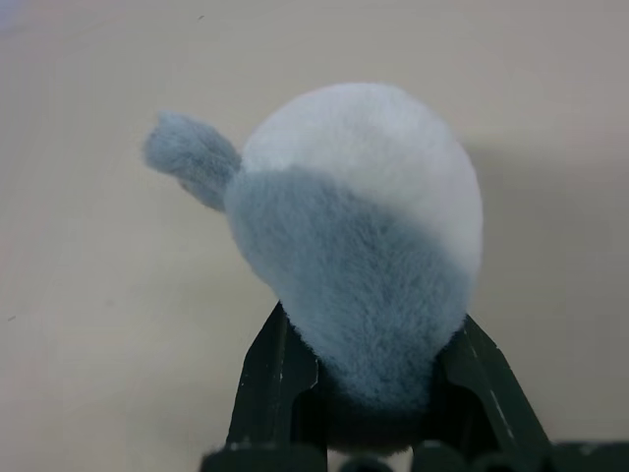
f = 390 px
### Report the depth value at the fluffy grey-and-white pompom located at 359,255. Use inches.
2.4 inches

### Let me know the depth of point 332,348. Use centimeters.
6.3 centimeters

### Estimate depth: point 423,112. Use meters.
0.074 meters

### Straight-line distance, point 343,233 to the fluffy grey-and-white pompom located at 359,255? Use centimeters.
0.4 centimeters

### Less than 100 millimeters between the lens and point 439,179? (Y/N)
Y

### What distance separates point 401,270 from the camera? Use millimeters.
61 millimeters

